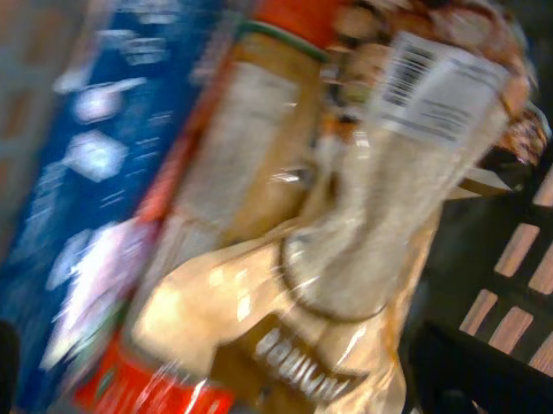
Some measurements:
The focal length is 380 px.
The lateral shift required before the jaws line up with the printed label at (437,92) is ninety-four millimetres to the right.
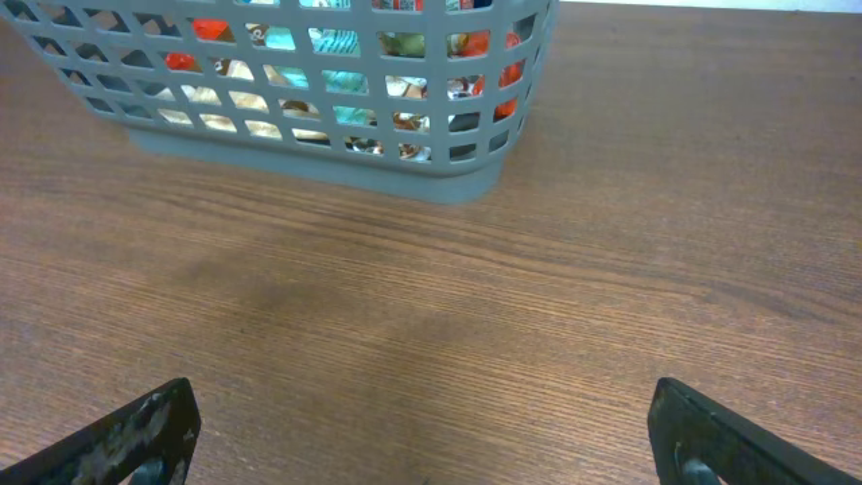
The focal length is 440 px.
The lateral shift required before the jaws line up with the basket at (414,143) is nine millimetres to the left.
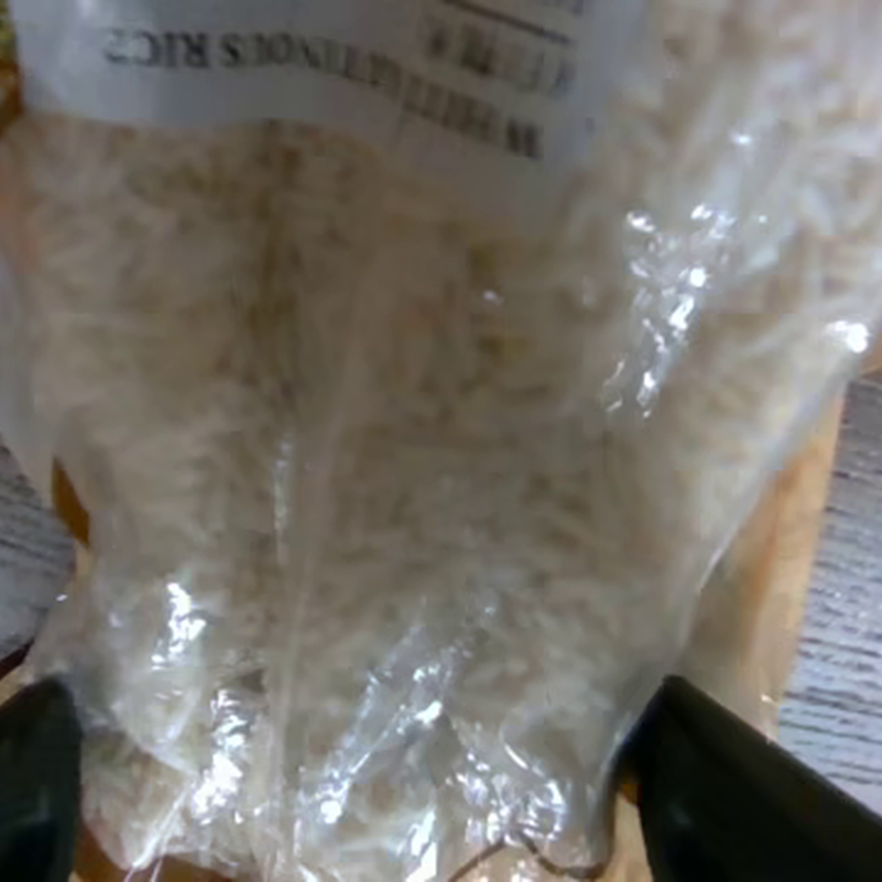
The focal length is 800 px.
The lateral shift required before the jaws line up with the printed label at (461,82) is seven millimetres to the right.
